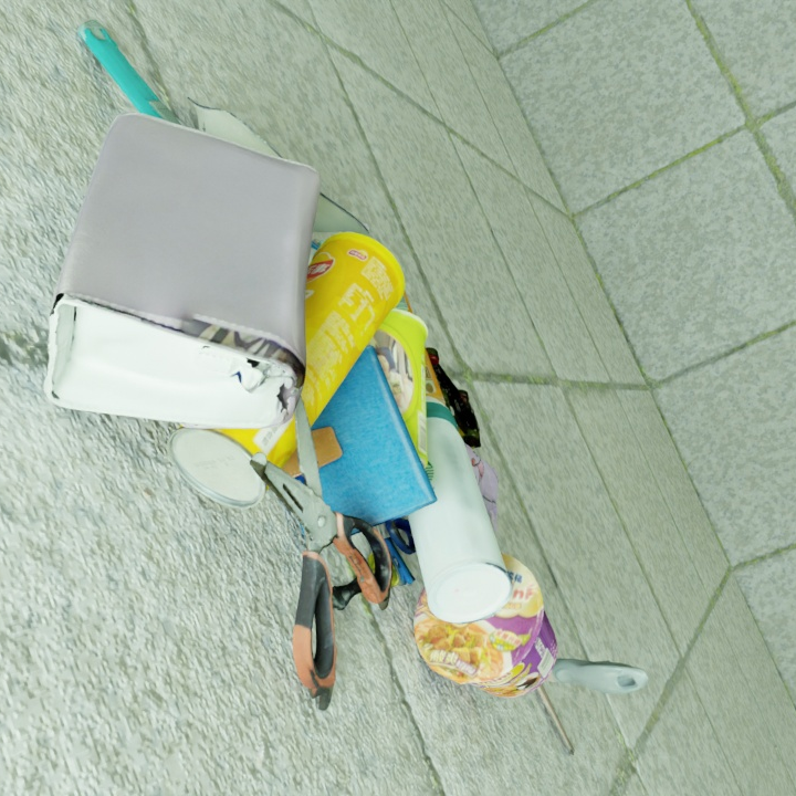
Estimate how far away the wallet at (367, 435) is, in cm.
75.7
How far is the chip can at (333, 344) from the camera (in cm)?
68.5
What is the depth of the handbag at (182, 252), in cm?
62.2
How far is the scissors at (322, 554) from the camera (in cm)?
66.2
